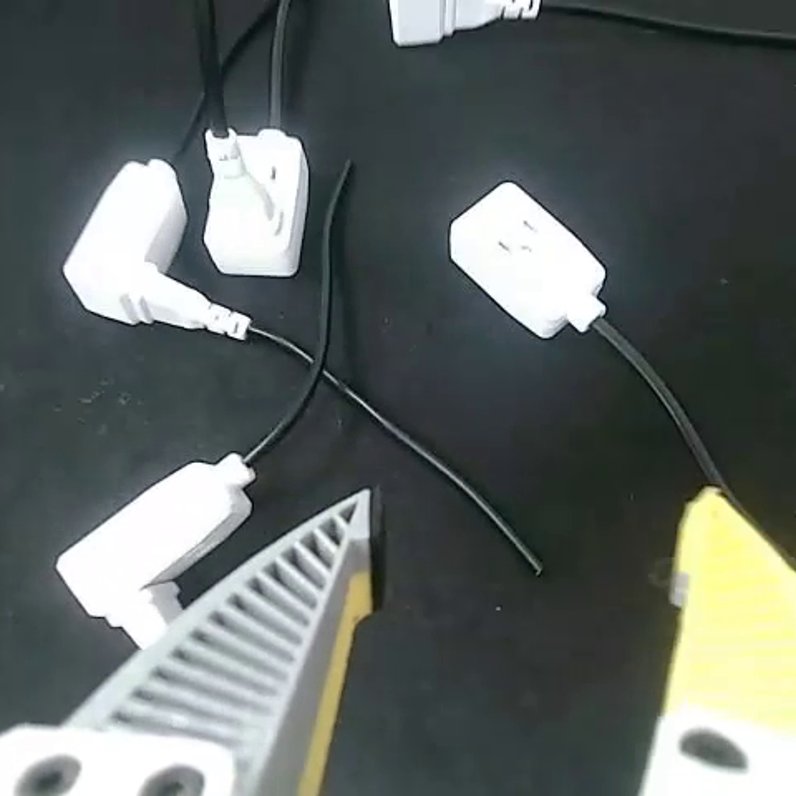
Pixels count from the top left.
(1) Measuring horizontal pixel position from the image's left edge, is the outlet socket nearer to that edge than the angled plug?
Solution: no
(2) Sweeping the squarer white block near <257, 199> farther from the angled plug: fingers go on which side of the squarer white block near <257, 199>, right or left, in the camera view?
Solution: left
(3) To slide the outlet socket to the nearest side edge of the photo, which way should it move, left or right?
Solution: right
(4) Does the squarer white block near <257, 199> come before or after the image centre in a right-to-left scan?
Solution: after
